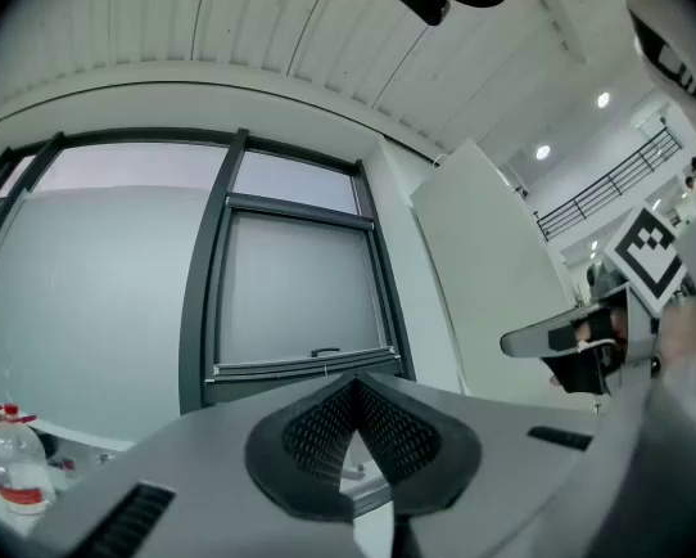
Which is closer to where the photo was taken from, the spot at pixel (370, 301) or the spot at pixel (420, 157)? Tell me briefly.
Looks like the spot at pixel (370, 301).

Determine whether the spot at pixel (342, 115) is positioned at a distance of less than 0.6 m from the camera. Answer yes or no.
no

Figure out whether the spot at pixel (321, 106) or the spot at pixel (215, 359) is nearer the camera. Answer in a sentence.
The spot at pixel (215, 359) is closer to the camera.

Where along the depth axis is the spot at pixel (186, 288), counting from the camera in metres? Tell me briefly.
Close to 0.599 m.

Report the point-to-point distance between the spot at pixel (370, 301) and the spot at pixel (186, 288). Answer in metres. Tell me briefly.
Around 0.878 m.

